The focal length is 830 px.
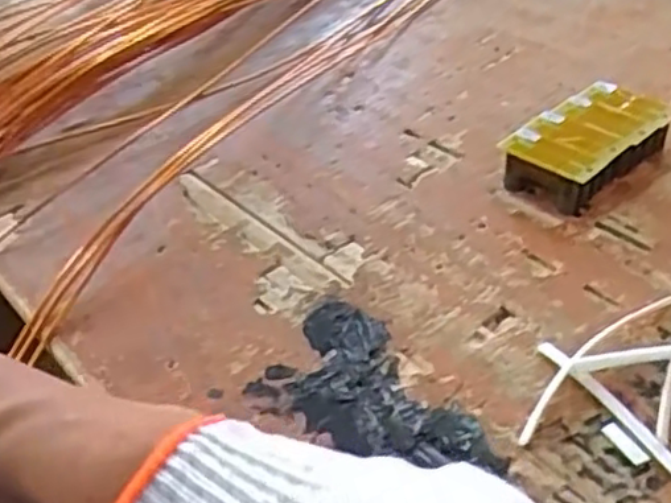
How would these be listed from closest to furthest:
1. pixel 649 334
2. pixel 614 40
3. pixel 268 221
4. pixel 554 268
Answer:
pixel 649 334 < pixel 554 268 < pixel 268 221 < pixel 614 40

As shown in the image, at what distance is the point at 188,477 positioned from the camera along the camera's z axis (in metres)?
0.205

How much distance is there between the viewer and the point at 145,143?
0.686 metres

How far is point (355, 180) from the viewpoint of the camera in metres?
0.653

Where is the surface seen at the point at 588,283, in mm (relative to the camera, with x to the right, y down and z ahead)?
(163, 20, 546)

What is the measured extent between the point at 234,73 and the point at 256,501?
24.16 inches

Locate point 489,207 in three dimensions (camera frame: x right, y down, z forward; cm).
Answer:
(11.2, -3.2, 61.4)

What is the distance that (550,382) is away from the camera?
474 mm

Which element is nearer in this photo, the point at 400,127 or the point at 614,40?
the point at 400,127

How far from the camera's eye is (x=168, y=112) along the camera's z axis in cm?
72.1

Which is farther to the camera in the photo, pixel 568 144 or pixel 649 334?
pixel 568 144

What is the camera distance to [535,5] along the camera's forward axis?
0.892 meters

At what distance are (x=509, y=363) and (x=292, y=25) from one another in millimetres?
505

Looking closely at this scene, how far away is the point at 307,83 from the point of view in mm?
773

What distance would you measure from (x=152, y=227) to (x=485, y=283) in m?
0.246

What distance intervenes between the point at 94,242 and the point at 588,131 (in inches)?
14.70

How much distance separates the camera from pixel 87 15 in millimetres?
899

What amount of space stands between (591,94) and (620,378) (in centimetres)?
28.0

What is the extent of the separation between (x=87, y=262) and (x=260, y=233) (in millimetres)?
123

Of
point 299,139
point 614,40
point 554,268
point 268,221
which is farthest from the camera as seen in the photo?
point 614,40

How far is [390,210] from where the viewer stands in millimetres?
614

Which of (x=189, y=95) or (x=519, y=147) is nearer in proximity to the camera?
(x=519, y=147)

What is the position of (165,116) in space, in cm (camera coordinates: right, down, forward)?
(-14.7, -11.6, 71.4)
